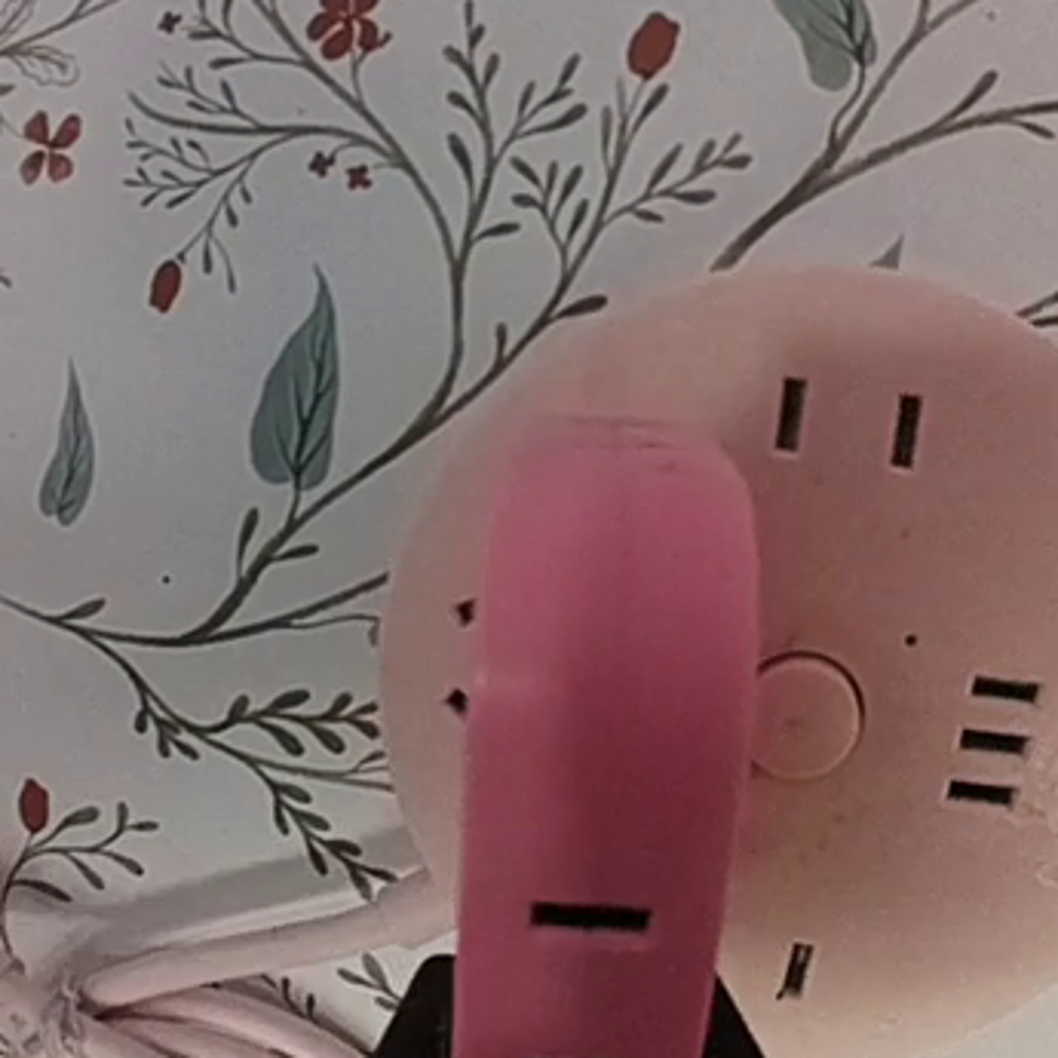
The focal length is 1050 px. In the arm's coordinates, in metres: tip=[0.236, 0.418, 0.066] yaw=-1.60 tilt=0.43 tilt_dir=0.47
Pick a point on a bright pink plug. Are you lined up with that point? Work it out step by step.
Bright pink plug: pixel (605, 740)
Where the gripper would land: (637, 797)
Gap right in the picture: about 0.010 m, after correcting for the viewing angle (in raw pixels, the point is left of the landing spot)
Gap up in the picture: about 0.038 m
Picture right, in the arm's axes = (cos(yaw), sin(yaw)) = (cos(-1.60), sin(-1.60)) = (-0.029, -1.000)
Picture up, in the arm's axes = (-sin(yaw), cos(yaw)) = (1.000, -0.029)
Move = gap right * picture right + gap up * picture up = 0.010 * (-0.029, -1.000) + 0.038 * (1.000, -0.029) = (0.038, -0.011) m
New position = tip + move = (0.236, 0.418) + (0.038, -0.011) = (0.274, 0.407) m
Length of the move = sqrt(0.038^2 + (-0.011)^2) = 0.040 m
Lined up (within 0.02 m)? 0.040 >= 0.02, so no
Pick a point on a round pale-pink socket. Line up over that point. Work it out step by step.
Round pale-pink socket: pixel (943, 648)
Where the gripper would land: (637, 797)
Gap right in the picture: about 0.038 m
Gap up in the picture: about 0.029 m
Picture right, in the arm's axes = (cos(yaw), sin(yaw)) = (cos(-1.60), sin(-1.60)) = (-0.029, -1.000)
Picture up, in the arm's axes = (-sin(yaw), cos(yaw)) = (1.000, -0.029)
Move = gap right * picture right + gap up * picture up = 0.038 * (-0.029, -1.000) + 0.029 * (1.000, -0.029) = (0.028, -0.039) m
New position = tip + move = (0.236, 0.418) + (0.028, -0.039) = (0.264, 0.379) m
Length of the move = sqrt(0.028^2 + (-0.039)^2) = 0.048 m
Already lined up (within 0.02 m)? 0.048 >= 0.02, so no
